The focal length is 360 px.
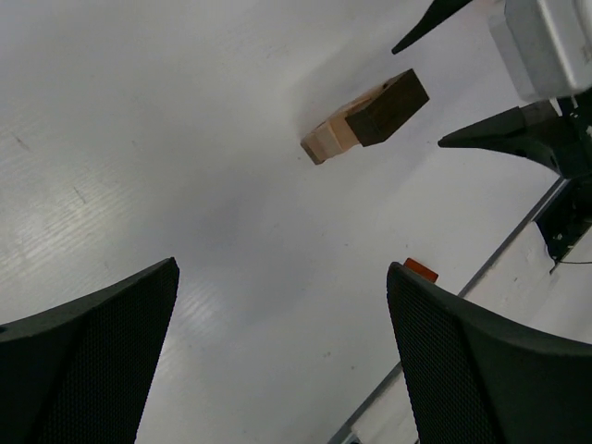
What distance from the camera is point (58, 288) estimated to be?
30.7cm

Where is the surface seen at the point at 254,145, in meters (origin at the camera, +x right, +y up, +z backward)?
(-0.041, 0.081, -0.372)

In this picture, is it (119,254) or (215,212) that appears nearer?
(119,254)

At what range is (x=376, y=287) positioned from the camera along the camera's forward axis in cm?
43.8

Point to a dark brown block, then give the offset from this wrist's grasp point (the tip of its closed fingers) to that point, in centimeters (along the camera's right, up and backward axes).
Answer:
[388, 106], offset (7.9, 10.9, -13.1)

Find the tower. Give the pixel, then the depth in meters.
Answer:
[365,117], 0.281 meters

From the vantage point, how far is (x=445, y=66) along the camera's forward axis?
471 mm

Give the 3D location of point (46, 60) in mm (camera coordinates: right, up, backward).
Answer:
(-207, 137, -299)

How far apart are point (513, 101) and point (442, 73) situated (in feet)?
0.458

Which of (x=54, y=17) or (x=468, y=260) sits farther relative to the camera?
(x=468, y=260)

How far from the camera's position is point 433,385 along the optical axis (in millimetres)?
97

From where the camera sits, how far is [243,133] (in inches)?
14.45

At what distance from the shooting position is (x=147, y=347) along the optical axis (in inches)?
4.73

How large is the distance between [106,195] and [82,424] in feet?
0.888

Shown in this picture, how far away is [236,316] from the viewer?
37.0cm

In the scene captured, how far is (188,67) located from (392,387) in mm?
430

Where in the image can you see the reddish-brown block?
[421, 270]

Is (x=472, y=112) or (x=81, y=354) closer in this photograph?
(x=81, y=354)

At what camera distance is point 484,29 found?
49.6cm

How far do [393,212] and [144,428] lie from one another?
0.352 meters
